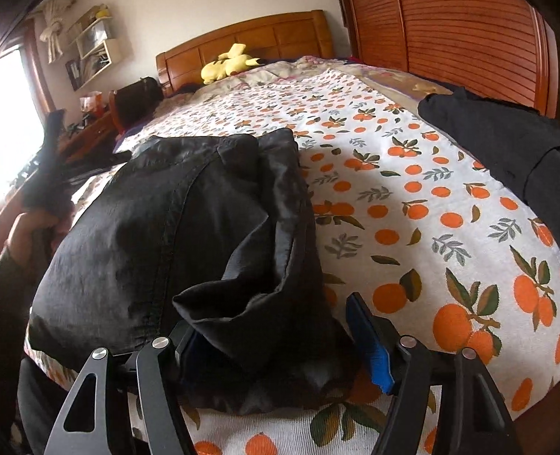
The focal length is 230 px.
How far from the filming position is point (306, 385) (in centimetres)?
8.8

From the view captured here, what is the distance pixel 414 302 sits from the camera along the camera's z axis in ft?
0.345

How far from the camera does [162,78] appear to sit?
1.511 meters

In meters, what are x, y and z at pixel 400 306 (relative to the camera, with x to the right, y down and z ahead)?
(0.066, 0.042, 0.106)

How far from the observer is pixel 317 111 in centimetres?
47.2

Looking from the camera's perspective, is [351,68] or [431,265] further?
[351,68]

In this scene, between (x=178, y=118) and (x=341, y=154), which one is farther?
(x=178, y=118)

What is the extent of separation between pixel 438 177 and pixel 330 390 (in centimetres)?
22.7

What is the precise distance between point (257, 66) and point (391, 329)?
5.802ft

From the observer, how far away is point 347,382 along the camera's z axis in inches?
3.48

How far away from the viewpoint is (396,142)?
283 millimetres

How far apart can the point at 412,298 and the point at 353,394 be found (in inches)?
2.45

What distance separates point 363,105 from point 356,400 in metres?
0.505

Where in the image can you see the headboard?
(247, 36)

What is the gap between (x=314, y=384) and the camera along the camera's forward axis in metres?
0.086

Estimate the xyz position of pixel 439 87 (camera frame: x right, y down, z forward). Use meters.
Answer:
(0.410, -0.375, 0.397)

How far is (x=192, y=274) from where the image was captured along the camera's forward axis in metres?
0.126

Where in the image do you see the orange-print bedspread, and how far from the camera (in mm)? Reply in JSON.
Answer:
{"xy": [413, 217], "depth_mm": 175}

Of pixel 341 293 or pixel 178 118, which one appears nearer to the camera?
pixel 341 293
